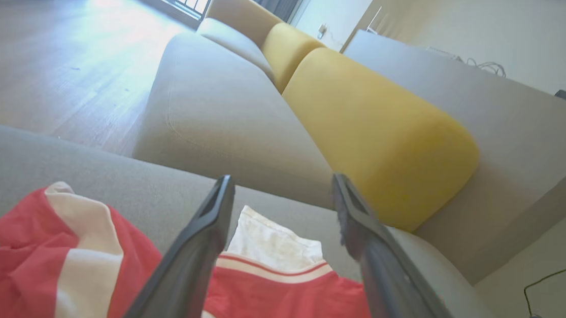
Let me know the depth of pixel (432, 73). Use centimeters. 108.1 centimeters
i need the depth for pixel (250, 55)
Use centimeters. 180.1 centimeters
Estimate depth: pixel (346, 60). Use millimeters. 1233 millimeters
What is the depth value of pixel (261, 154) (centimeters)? 63.4 centimeters
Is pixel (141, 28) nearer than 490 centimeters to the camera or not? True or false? true
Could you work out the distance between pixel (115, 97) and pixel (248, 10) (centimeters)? 191.1 centimeters
